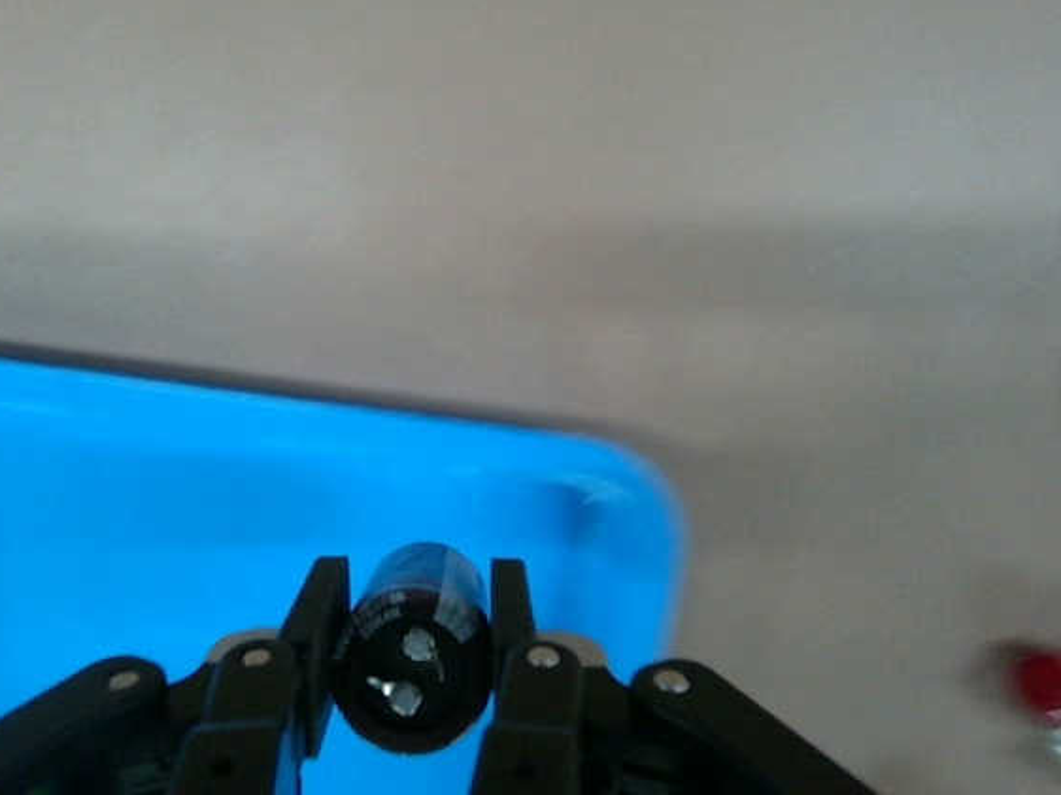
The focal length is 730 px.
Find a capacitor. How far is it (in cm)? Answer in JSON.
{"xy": [412, 667], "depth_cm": 12.6}
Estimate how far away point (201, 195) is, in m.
0.255
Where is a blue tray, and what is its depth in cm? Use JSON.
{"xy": [55, 520], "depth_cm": 27.7}
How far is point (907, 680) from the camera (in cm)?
26.9
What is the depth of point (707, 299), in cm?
25.0
